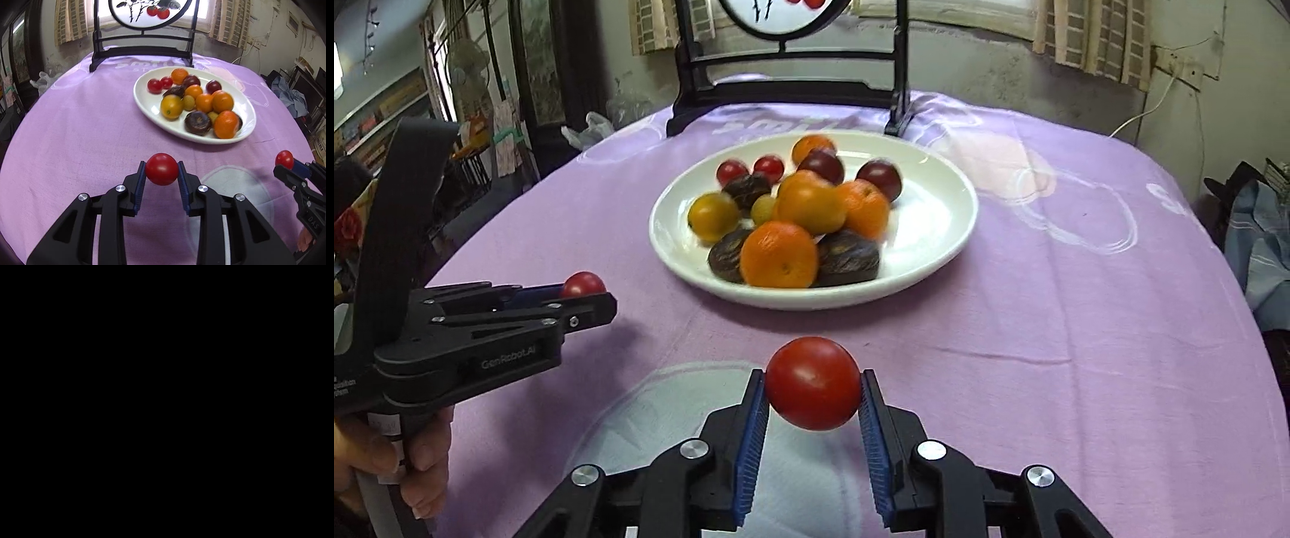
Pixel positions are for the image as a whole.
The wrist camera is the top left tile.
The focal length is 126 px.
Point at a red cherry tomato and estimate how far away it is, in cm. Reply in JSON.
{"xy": [162, 169], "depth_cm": 10.3}
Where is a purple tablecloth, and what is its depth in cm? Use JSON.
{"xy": [81, 126], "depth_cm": 18.7}
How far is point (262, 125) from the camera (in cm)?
23.7
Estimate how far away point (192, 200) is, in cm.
7.3
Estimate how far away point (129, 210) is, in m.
0.065
